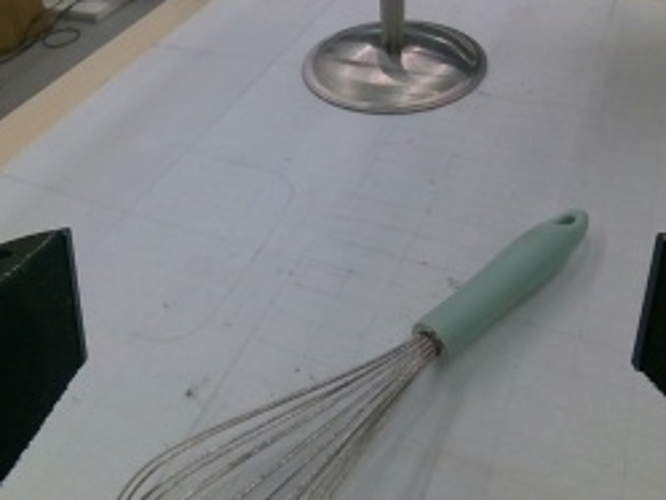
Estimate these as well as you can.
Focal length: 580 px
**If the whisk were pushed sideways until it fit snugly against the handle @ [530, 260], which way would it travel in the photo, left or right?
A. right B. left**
A

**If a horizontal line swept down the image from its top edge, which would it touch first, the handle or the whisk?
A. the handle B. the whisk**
A

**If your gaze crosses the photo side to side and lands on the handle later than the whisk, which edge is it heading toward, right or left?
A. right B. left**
A

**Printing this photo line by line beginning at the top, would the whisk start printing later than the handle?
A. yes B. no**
A

